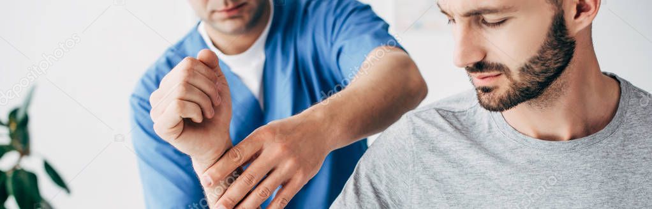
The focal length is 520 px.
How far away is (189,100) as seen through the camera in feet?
2.21

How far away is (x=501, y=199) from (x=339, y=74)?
0.48 meters

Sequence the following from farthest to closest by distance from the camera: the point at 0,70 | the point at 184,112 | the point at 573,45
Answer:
the point at 0,70
the point at 573,45
the point at 184,112

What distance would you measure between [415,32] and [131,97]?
53.4 inches

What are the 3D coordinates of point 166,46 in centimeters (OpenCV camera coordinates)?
(-65, -23, 214)

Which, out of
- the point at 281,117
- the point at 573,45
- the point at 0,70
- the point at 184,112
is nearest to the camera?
the point at 184,112

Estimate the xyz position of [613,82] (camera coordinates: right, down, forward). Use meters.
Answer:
(0.51, -0.04, 0.93)

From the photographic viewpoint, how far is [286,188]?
0.77 metres

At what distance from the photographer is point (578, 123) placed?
34.9 inches

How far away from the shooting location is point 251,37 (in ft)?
4.00

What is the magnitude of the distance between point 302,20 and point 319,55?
10cm

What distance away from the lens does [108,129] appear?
197cm

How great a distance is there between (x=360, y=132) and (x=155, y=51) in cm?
145

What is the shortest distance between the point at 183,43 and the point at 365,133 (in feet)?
1.94

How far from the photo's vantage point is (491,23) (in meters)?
0.83

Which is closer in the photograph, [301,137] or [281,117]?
[301,137]

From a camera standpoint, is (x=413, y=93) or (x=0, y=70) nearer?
(x=413, y=93)

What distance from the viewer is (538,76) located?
851mm

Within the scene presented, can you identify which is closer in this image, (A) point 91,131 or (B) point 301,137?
(B) point 301,137

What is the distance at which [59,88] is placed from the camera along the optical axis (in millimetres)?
1908

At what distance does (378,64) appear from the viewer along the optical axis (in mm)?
985

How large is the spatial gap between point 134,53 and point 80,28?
21 centimetres

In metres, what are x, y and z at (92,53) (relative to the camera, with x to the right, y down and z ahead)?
(-0.87, -0.19, 1.95)
